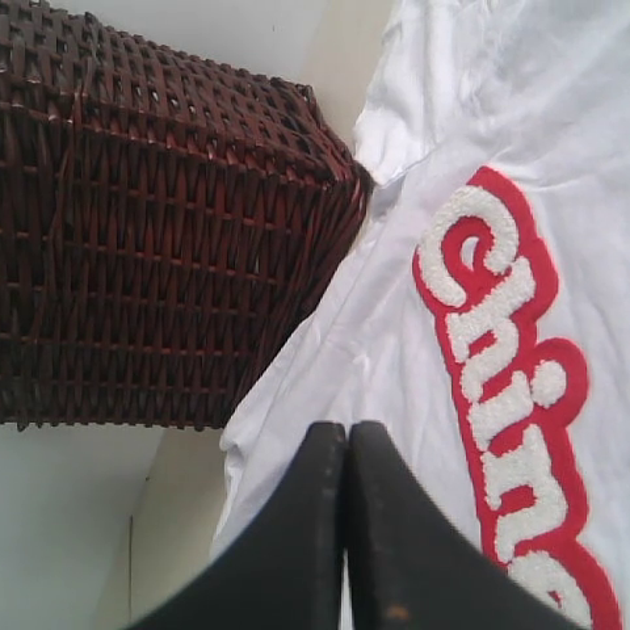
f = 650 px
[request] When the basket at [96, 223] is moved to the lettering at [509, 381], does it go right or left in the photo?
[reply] right
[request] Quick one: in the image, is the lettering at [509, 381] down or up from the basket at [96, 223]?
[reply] down
